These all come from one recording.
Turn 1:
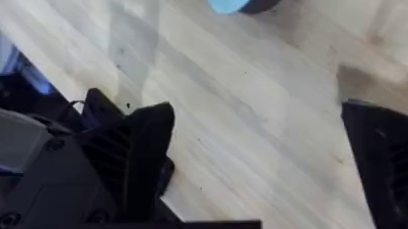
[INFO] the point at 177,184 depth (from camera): 21.7 in
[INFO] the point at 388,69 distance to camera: 12.8 in
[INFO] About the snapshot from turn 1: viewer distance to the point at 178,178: 21.5 in
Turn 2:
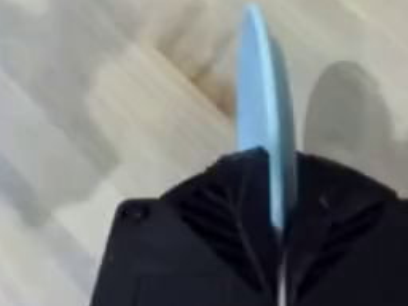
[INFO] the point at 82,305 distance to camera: 16.8 in
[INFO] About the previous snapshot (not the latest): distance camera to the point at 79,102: 25.4 in
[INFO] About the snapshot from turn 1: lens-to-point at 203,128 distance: 19.4 in
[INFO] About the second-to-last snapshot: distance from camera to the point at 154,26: 20.2 in
